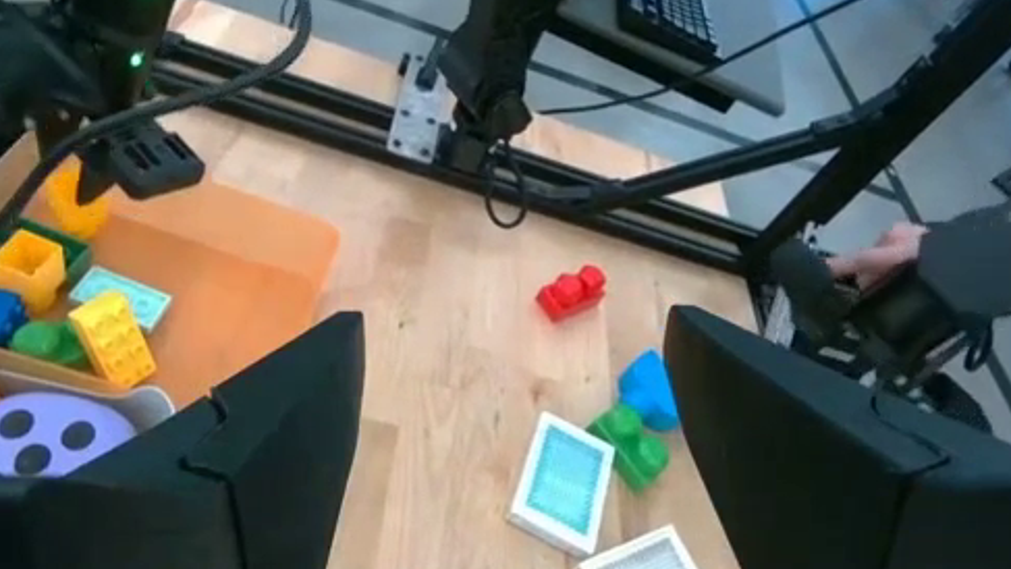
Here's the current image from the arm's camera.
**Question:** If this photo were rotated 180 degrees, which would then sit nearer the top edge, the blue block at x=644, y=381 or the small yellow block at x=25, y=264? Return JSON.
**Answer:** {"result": "the blue block"}

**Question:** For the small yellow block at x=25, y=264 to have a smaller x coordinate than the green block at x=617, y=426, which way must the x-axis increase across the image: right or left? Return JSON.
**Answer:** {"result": "right"}

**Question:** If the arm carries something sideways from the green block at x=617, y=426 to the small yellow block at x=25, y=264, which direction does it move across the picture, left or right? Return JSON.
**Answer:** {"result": "left"}

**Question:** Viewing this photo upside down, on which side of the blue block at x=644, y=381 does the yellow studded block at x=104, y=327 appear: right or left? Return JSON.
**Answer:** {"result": "right"}

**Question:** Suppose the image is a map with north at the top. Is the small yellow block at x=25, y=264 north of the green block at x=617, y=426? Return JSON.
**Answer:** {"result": "yes"}

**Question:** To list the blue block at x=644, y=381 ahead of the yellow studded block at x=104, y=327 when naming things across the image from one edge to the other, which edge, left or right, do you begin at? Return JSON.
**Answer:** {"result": "right"}

